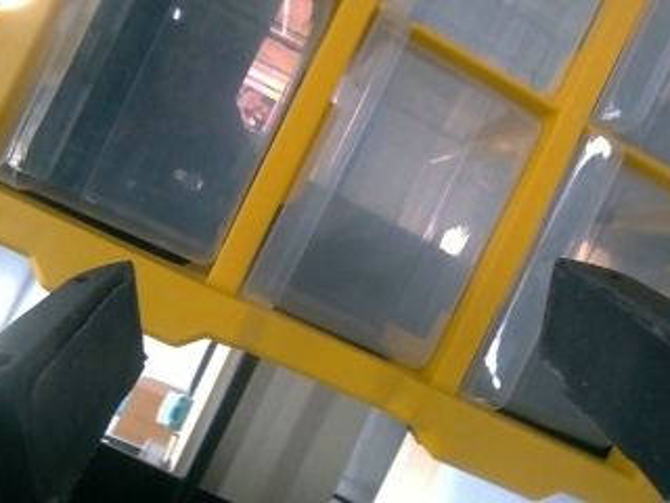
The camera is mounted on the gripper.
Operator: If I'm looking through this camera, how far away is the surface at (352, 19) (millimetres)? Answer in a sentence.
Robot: Looking through the camera, the surface at (352, 19) is about 163 millimetres away.
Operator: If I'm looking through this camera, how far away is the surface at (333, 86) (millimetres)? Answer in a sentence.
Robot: Looking through the camera, the surface at (333, 86) is about 163 millimetres away.
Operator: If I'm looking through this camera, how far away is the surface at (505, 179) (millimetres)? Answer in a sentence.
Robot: Looking through the camera, the surface at (505, 179) is about 185 millimetres away.
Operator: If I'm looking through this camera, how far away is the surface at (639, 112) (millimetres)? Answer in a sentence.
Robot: Looking through the camera, the surface at (639, 112) is about 185 millimetres away.
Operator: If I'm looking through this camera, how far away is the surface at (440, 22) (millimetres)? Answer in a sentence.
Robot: Looking through the camera, the surface at (440, 22) is about 174 millimetres away.
